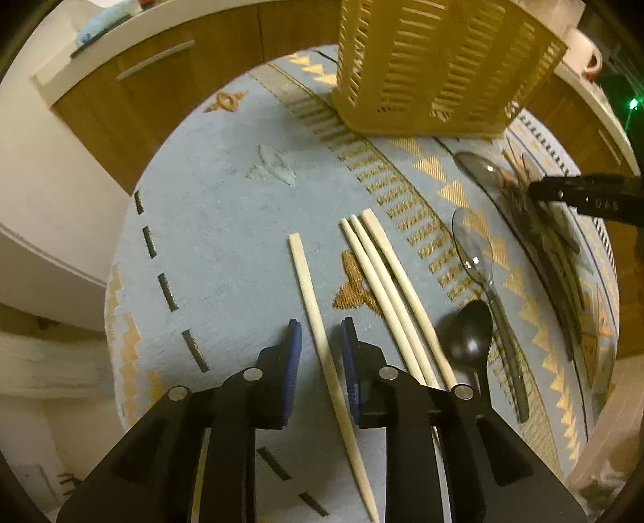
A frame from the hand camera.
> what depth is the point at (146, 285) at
12.9 centimetres
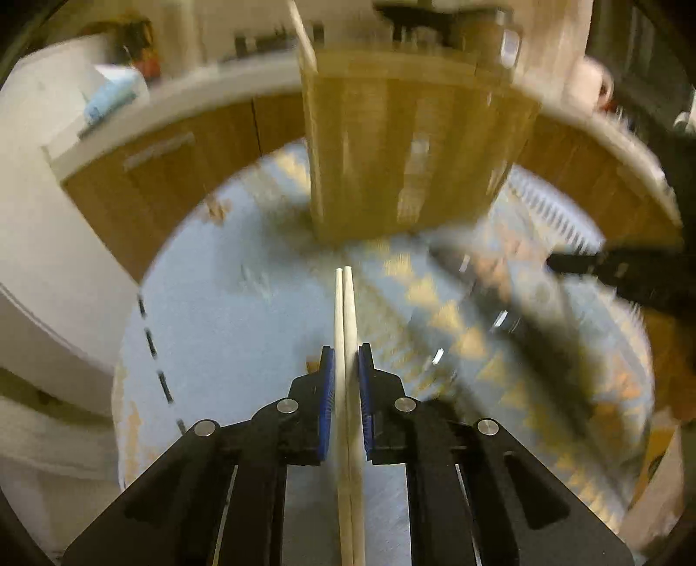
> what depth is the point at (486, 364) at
17.0 centimetres
